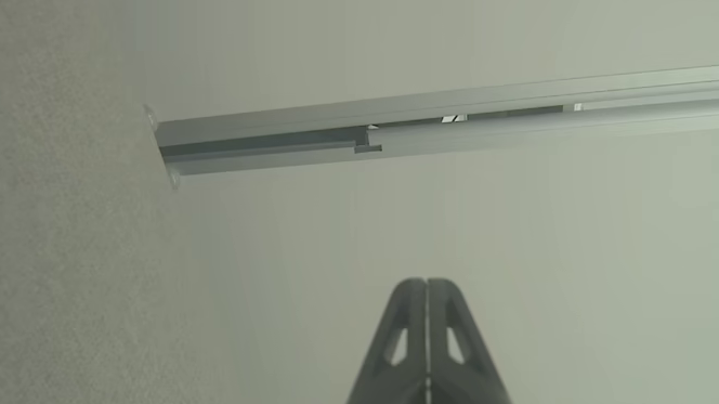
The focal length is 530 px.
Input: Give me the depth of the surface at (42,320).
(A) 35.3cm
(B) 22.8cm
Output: (B)
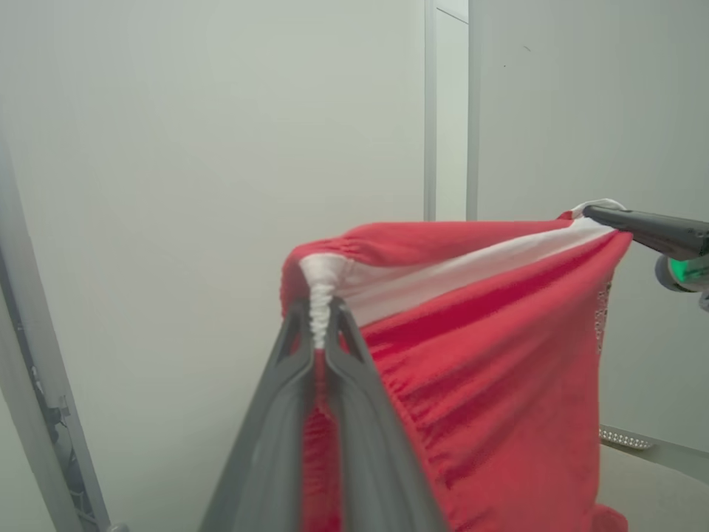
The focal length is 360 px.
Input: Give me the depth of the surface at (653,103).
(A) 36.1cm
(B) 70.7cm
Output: (B)
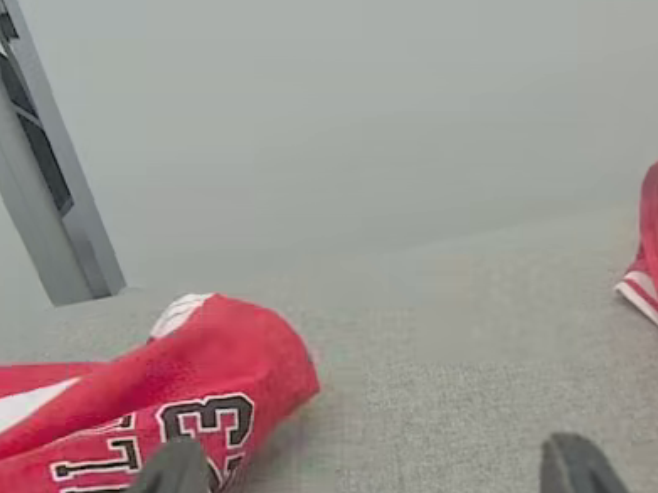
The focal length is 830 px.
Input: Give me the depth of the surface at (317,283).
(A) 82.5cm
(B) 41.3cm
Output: (B)
